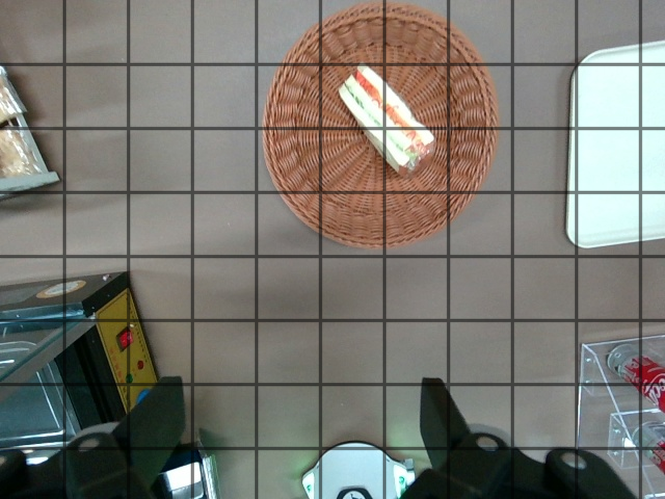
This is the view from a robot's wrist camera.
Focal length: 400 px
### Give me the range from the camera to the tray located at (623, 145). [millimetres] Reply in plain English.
The range from the camera to the tray located at (623, 145) is 555mm.

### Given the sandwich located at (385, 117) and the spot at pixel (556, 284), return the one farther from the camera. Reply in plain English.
Of the pair the sandwich located at (385, 117) and the spot at pixel (556, 284), the one farther out is the spot at pixel (556, 284).

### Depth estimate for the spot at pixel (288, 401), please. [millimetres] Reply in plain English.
The distance between the lens and the spot at pixel (288, 401) is 685mm.

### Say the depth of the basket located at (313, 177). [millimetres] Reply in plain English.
Judging by eye, the basket located at (313, 177) is 562mm from the camera.

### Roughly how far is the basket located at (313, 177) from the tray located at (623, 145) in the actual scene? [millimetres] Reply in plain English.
The tray located at (623, 145) lies at a distance from the basket located at (313, 177) of about 432mm.

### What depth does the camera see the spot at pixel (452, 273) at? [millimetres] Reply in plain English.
From where the picture was taken, the spot at pixel (452, 273) is about 614mm away.

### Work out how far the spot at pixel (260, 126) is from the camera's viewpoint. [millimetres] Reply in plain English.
Seen from the camera, the spot at pixel (260, 126) lies at a depth of 552mm.

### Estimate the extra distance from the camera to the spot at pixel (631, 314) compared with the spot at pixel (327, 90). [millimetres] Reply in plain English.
Along the optical axis, the spot at pixel (631, 314) is offset behind the spot at pixel (327, 90) by 105mm.

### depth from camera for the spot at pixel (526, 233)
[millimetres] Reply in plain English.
The spot at pixel (526, 233) sits 595mm from the camera.

